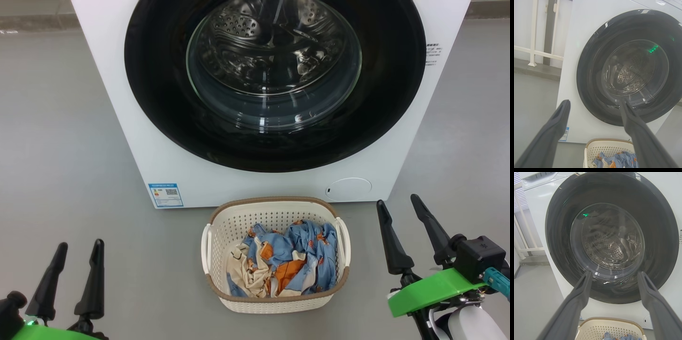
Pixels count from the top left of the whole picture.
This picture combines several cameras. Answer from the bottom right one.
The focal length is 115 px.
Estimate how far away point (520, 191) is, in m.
1.369
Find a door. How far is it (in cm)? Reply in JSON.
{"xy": [660, 242], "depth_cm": 33.6}
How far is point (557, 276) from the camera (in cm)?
56.8
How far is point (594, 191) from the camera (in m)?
0.335
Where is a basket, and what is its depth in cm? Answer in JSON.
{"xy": [593, 328], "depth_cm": 55.1}
